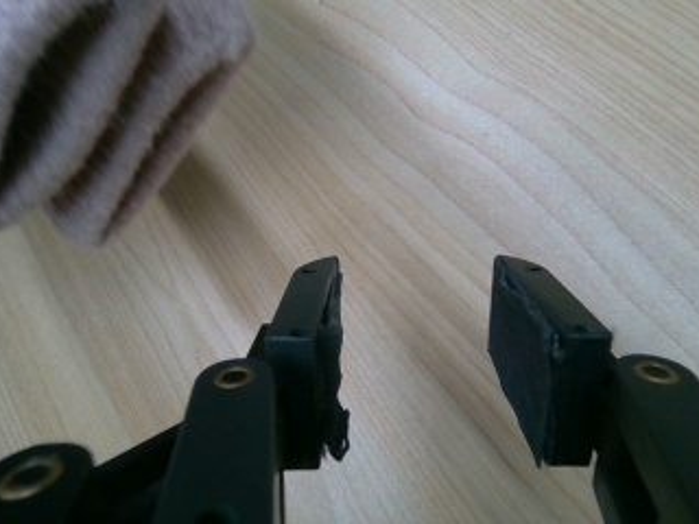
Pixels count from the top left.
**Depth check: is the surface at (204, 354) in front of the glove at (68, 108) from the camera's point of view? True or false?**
false

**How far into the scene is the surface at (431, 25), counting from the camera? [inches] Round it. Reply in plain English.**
The z-distance from the camera to the surface at (431, 25) is 7 inches.

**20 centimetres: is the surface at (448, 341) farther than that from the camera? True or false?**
false

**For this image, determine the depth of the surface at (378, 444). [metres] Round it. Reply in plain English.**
The camera sees the surface at (378, 444) at a depth of 0.14 metres.

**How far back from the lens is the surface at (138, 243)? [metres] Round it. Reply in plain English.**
From the lens, the surface at (138, 243) is about 0.18 metres away.

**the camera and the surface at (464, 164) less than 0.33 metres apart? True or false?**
true

